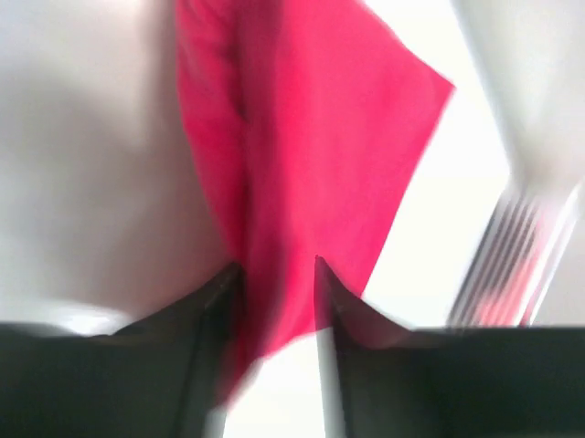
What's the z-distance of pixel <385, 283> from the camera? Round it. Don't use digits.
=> forty-one centimetres
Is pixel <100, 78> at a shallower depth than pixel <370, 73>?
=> yes
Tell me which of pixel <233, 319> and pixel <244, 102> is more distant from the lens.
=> pixel <244, 102>
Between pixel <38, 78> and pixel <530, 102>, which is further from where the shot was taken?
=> pixel <530, 102>
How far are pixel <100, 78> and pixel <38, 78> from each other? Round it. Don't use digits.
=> two centimetres
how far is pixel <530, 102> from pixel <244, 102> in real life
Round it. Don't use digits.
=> forty-three centimetres
